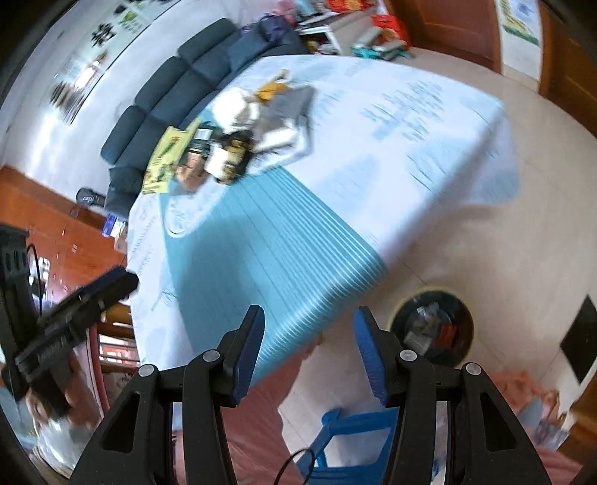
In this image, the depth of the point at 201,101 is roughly 149.4 cm.
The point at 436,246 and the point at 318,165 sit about 72.6 cm from each other.
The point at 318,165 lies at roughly 24.5 cm from the camera.
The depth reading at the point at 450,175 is 17.8 cm.
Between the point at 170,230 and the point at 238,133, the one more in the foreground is the point at 238,133.
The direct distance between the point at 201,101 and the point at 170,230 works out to 183.8 cm.
